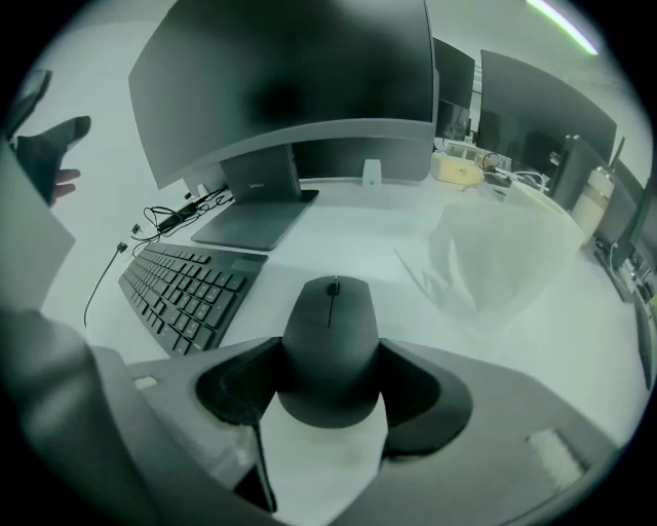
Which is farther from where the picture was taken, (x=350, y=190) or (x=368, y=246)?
(x=350, y=190)

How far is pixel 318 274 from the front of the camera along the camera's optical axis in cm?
15.5

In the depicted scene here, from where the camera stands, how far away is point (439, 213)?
0.720ft

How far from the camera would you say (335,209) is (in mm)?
245

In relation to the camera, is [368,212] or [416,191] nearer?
[368,212]

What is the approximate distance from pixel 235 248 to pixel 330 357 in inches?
7.50

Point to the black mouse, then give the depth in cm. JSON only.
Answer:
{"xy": [332, 345], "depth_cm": 8.0}

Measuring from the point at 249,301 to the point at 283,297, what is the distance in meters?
0.034

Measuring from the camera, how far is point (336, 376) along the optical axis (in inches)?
2.90

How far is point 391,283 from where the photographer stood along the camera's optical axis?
14.0 centimetres

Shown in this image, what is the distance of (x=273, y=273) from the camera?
15.9 cm

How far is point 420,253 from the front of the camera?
162mm

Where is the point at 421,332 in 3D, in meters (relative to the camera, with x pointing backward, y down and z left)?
(-0.105, 0.054, -0.073)

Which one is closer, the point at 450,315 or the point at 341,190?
the point at 450,315

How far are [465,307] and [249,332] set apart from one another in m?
0.191

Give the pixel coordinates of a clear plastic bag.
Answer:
(502, 257)

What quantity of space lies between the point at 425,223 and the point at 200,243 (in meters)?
0.358

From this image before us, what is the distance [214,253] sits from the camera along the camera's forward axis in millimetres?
174

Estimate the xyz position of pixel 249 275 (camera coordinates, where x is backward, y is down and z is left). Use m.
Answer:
(-0.146, 0.013, 0.078)
